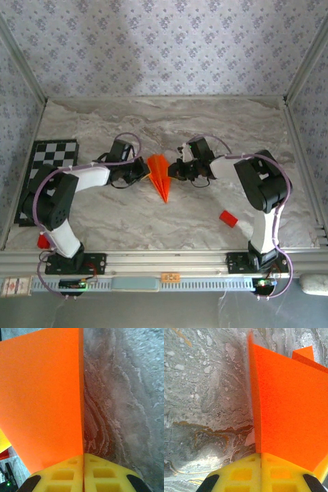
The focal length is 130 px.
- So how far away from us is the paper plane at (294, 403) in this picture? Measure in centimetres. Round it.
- 9cm or so.
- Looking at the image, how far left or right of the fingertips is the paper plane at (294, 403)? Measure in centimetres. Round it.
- Around 2cm to the right.
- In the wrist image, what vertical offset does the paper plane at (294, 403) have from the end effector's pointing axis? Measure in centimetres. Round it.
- 4cm up relative to the gripper axis.
